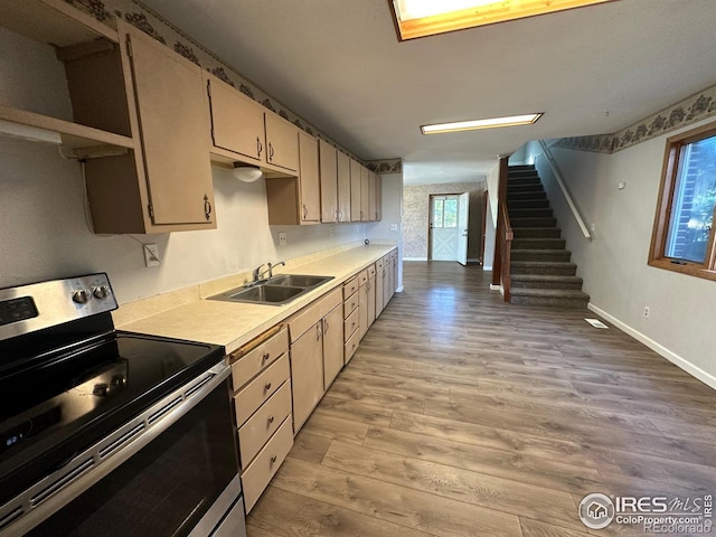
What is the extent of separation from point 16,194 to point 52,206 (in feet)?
0.32

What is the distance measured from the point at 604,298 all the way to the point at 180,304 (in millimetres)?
4742

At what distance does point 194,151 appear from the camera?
1.34m

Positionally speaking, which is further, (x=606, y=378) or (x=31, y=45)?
(x=606, y=378)

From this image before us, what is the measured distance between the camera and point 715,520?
130cm

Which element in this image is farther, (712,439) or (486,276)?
(486,276)

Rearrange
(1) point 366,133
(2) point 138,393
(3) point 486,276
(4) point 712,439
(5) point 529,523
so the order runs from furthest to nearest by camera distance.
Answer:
1. (3) point 486,276
2. (1) point 366,133
3. (4) point 712,439
4. (5) point 529,523
5. (2) point 138,393

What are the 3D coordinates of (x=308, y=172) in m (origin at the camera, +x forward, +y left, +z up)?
(2.41, 0.42, 0.81)

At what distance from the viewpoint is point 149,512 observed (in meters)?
0.83

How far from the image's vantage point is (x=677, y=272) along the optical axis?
2.61 metres

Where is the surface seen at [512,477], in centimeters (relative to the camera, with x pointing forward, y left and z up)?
(152, -83, -111)

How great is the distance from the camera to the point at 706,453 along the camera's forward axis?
164 cm

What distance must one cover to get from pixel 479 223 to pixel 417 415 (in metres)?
7.20

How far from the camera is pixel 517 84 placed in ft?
7.21

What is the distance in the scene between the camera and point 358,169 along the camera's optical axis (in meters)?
3.66

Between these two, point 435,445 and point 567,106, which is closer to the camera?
point 435,445

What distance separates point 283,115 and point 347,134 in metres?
1.05

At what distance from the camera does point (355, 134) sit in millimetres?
3434

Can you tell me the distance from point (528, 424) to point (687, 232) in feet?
8.15

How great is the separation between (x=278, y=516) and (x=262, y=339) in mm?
849

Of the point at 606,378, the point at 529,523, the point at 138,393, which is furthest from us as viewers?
the point at 606,378

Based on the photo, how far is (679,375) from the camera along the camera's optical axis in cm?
243

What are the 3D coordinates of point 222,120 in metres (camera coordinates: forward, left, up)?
(1.49, 0.71, 0.78)
